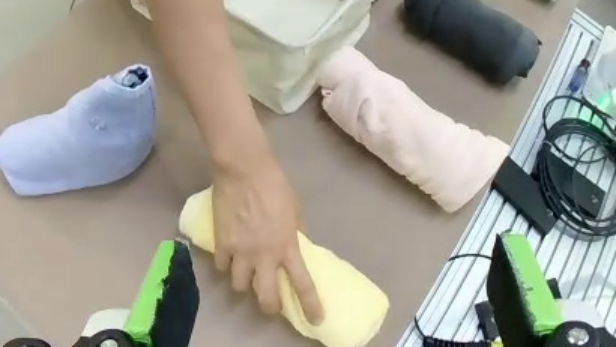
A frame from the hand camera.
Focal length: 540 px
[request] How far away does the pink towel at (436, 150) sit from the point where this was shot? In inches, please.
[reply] 24.2
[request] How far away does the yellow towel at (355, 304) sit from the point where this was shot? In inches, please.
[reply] 20.6
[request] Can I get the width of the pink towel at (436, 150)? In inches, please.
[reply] 3.3
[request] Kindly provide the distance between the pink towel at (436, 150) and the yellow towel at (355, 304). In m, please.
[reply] 0.199
